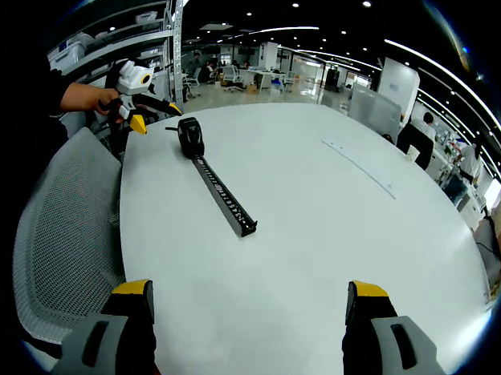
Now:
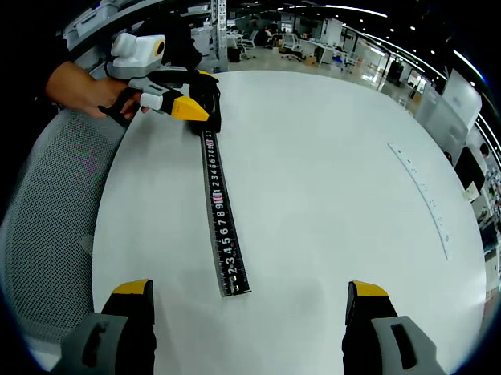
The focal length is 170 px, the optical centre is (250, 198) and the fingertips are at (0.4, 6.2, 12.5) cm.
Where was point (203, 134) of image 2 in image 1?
[194, 156]
